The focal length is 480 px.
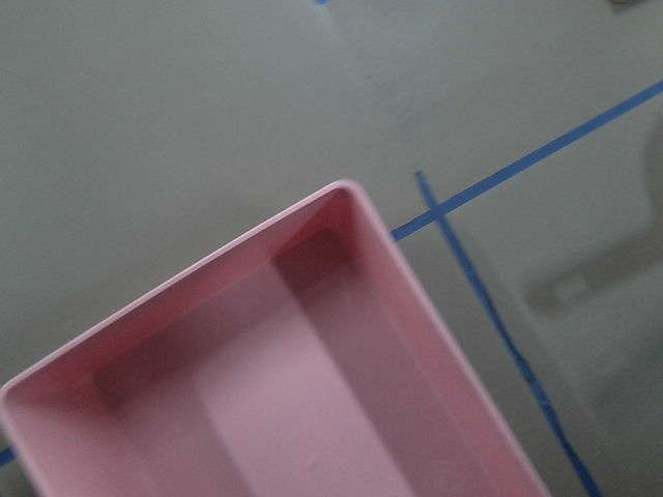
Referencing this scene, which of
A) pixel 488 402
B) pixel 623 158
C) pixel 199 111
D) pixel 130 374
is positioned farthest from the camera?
pixel 623 158

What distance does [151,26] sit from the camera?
1.321ft

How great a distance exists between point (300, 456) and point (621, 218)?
0.337 metres

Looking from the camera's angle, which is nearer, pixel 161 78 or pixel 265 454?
pixel 265 454

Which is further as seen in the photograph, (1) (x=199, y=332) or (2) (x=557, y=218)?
(2) (x=557, y=218)

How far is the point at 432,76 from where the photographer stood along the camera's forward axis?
0.419 metres

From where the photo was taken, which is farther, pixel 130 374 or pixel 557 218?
pixel 557 218

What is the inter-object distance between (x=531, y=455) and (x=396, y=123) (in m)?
0.296

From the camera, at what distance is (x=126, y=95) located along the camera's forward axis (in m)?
0.395

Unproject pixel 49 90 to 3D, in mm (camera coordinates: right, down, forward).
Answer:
(-230, -131, 390)

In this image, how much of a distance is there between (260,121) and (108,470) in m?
0.284

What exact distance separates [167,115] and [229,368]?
0.211 m

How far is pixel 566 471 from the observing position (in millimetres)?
393

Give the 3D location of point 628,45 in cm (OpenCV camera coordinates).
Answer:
(27.1, -18.9, 43.8)

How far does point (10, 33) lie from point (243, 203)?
0.237 m

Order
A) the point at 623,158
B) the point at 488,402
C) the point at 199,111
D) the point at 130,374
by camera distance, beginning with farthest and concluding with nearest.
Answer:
the point at 623,158 > the point at 199,111 > the point at 130,374 > the point at 488,402

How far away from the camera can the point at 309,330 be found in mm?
384

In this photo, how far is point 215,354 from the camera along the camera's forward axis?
1.234ft

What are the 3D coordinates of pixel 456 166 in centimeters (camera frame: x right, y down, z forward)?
(10.6, -7.3, 41.3)

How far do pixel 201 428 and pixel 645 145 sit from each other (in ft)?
1.473

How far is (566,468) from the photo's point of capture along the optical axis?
393mm

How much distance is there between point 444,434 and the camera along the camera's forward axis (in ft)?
1.255

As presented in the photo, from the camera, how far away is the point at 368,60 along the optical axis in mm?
416
